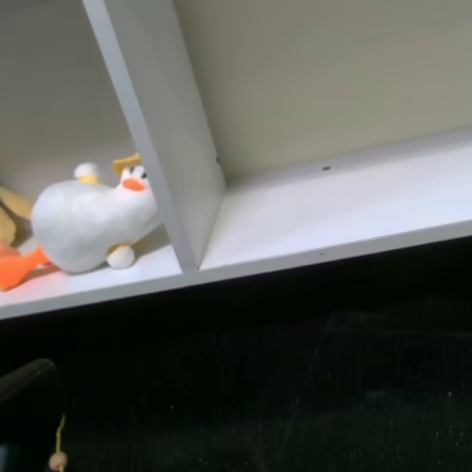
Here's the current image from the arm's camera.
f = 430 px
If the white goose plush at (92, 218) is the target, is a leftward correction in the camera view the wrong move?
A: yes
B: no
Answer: B
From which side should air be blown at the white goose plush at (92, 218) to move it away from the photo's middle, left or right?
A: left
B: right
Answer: B
